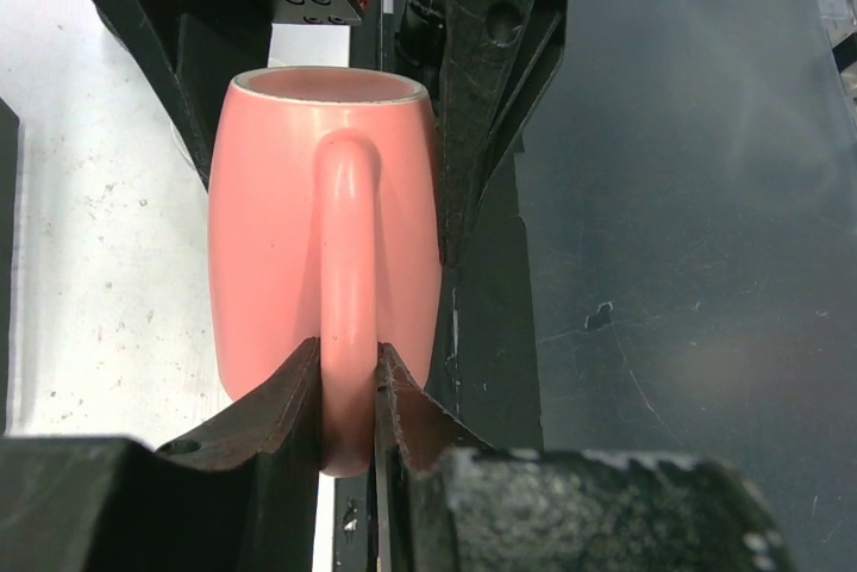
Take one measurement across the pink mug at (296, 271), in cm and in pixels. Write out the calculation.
Actual size ≈ 7.4 cm
Opposite edges: (209, 274), (440, 268)
Apparent size = √((440 - 209)² + (274 - 268)²) = 231 px
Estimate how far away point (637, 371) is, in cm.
44.6
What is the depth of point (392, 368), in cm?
11.6
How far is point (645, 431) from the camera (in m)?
0.43
